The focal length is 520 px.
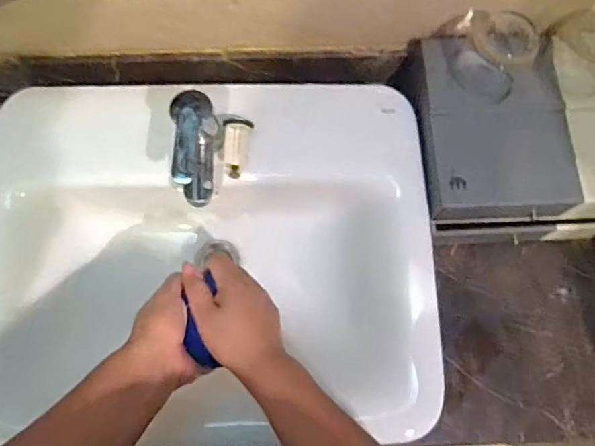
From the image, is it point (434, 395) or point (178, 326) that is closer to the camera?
point (178, 326)

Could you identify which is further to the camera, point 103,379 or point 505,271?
point 505,271

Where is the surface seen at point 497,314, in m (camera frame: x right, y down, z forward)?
(0.268, 0.122, 0.697)

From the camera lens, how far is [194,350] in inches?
19.25

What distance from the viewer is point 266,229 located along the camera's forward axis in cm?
72.1

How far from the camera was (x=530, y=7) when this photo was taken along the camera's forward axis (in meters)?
0.626

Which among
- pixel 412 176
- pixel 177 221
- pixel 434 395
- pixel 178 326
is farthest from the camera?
pixel 177 221

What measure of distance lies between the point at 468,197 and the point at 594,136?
0.597 ft

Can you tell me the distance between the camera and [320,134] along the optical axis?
67.9 centimetres

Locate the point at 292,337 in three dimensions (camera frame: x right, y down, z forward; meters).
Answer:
(-0.006, 0.147, 0.667)

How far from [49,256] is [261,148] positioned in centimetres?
29.5

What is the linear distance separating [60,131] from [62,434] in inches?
15.55

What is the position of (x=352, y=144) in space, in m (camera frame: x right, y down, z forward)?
(0.071, -0.102, 0.673)

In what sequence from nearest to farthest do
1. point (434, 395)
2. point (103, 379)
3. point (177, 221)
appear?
1. point (103, 379)
2. point (434, 395)
3. point (177, 221)

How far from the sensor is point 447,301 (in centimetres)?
70.2

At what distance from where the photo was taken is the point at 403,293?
2.046ft

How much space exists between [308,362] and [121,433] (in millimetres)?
286

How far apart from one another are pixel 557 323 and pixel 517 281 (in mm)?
73

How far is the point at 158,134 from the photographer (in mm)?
654

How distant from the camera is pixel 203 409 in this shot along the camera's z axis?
2.242 feet

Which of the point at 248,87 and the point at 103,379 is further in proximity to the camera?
the point at 248,87

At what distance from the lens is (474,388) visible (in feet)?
2.180

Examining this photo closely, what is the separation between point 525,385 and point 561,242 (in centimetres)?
19.8
